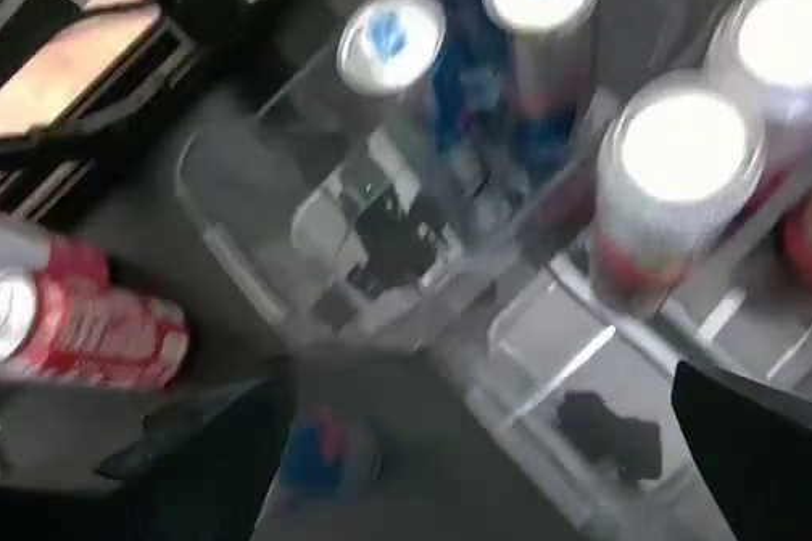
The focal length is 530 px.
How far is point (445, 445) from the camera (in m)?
0.331
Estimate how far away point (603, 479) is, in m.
0.304
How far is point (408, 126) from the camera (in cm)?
26.7
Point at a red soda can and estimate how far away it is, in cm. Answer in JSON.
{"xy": [45, 329], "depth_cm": 28.3}
